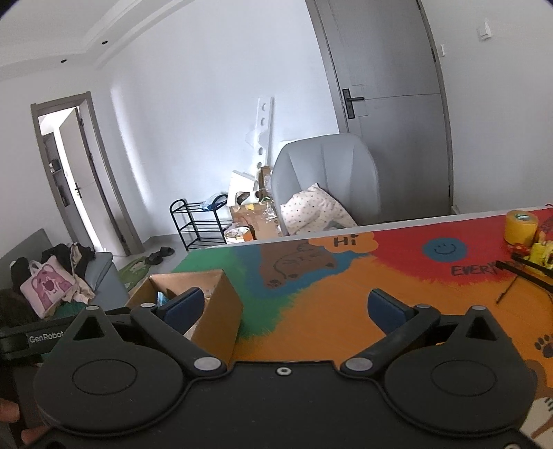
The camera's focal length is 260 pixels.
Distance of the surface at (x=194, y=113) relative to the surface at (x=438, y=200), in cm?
Approximately 219 cm

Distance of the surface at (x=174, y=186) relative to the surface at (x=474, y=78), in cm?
Approximately 263 cm

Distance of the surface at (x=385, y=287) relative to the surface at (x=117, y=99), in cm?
Approximately 300 cm

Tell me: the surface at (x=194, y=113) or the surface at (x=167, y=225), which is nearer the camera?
The surface at (x=194, y=113)

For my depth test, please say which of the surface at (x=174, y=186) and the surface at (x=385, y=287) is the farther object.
The surface at (x=174, y=186)

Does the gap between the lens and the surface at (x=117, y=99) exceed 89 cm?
Yes

